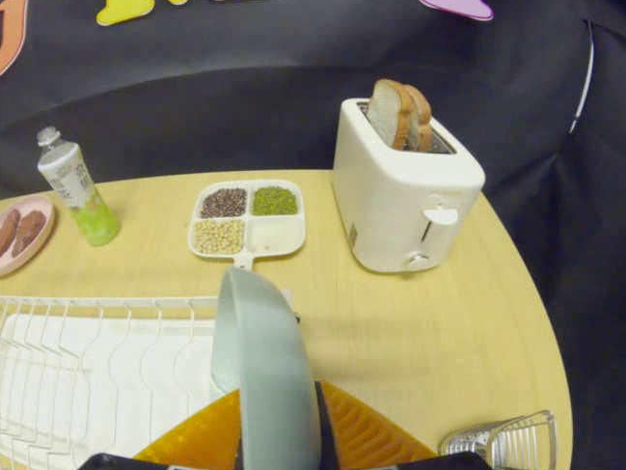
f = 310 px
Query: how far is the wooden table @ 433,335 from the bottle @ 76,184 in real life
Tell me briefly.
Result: 50.2 centimetres or so.
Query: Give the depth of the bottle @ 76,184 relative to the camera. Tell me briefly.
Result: That's 31.6 centimetres.
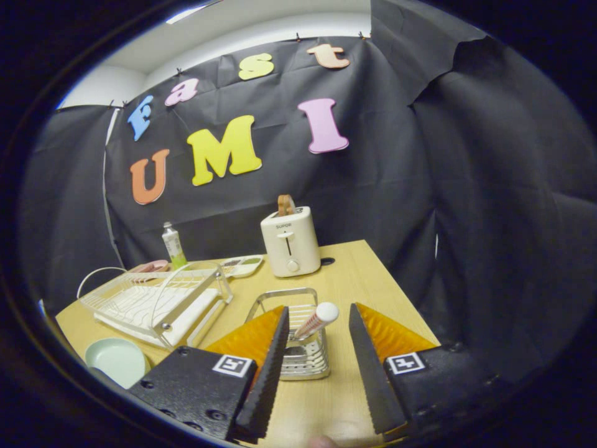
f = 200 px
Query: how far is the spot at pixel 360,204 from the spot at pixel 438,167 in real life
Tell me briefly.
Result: 37.4 centimetres or so.
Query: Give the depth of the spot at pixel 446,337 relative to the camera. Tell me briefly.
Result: That's 56.5 centimetres.
